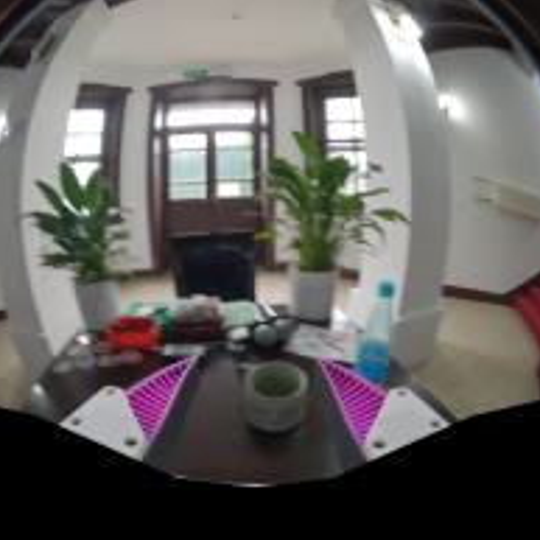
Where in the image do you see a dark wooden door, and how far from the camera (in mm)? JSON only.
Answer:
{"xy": [216, 183], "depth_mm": 3653}

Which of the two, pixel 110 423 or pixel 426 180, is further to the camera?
pixel 426 180

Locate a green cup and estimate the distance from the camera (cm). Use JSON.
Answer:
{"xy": [275, 390], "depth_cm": 40.6}

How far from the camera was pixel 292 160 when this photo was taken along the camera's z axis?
3368 millimetres

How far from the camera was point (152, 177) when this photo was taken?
308.3cm

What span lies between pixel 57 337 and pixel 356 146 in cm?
387.1

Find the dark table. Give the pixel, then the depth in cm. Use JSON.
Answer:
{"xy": [222, 435], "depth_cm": 33.9}

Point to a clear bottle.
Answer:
(376, 334)

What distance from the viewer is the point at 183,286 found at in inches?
45.14

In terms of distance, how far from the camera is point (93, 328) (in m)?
0.621

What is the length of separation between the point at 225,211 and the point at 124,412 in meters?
3.924

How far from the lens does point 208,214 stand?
3776mm

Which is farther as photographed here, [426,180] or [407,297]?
[407,297]

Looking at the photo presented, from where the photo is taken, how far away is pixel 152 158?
299.2cm

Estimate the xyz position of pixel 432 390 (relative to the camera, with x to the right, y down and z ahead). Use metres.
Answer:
(1.005, 0.737, 1.094)

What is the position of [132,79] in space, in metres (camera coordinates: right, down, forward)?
(-2.114, -3.012, 2.449)

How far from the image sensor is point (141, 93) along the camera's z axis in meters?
2.596

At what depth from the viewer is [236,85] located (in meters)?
2.826

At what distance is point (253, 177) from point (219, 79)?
1.718 metres

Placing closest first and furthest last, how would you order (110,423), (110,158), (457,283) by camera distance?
(110,423) → (457,283) → (110,158)

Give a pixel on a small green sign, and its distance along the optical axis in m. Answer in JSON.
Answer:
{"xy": [200, 74], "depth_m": 2.648}

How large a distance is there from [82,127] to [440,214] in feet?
14.124
